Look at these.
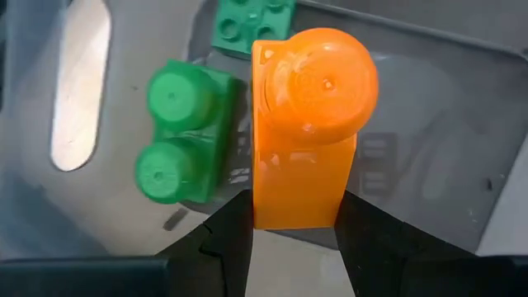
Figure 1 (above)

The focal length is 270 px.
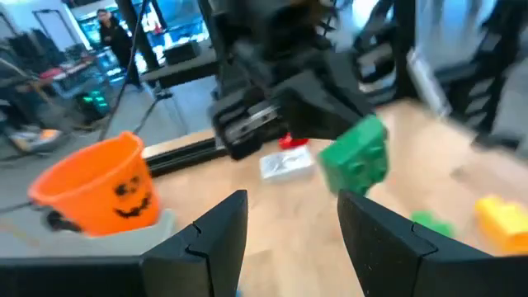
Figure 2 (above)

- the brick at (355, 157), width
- 1.8 inches
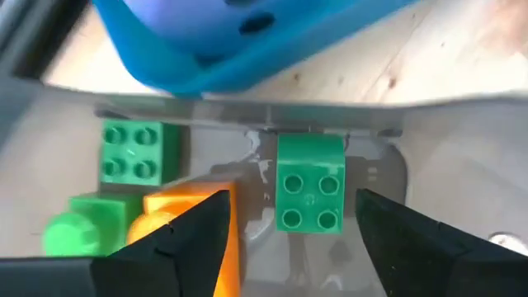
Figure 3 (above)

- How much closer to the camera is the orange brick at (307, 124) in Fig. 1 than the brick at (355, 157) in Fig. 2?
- 3.4 inches
